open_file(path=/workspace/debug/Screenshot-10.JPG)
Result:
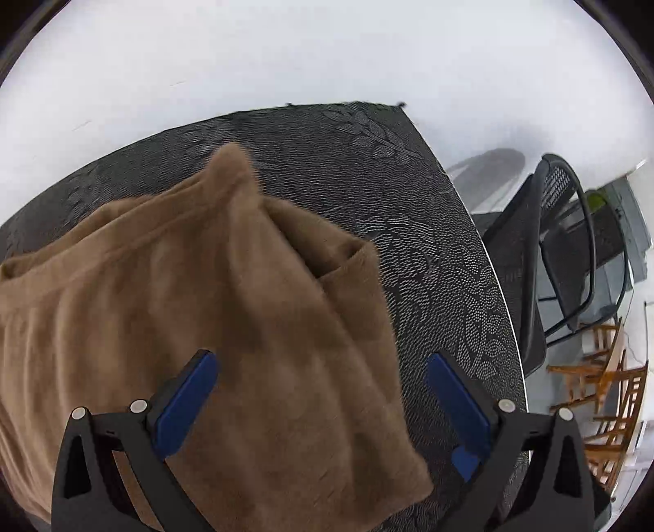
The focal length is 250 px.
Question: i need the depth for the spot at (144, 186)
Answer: It's about 0.184 metres away.

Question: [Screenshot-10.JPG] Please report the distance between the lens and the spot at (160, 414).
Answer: Around 0.055 metres.

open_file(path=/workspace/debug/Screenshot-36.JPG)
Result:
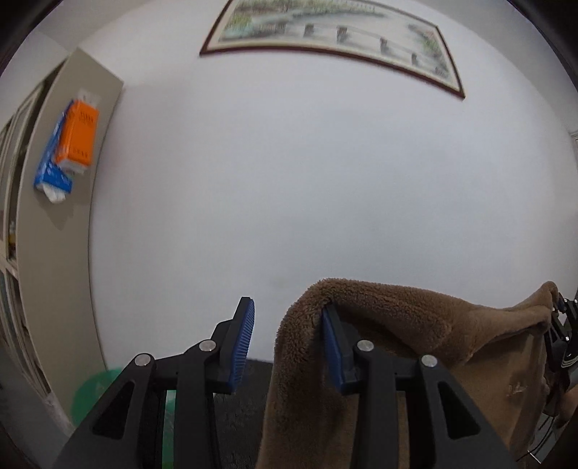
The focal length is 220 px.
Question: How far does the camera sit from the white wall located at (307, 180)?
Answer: Maybe 0.625 metres.

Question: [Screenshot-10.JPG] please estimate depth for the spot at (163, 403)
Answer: Around 0.061 metres.

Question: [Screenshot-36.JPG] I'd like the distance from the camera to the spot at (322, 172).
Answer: Somewhere near 0.623 metres.

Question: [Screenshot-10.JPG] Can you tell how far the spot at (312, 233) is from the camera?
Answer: The depth is 0.188 metres.

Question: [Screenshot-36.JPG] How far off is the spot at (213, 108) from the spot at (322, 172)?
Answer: About 0.431 metres apart.

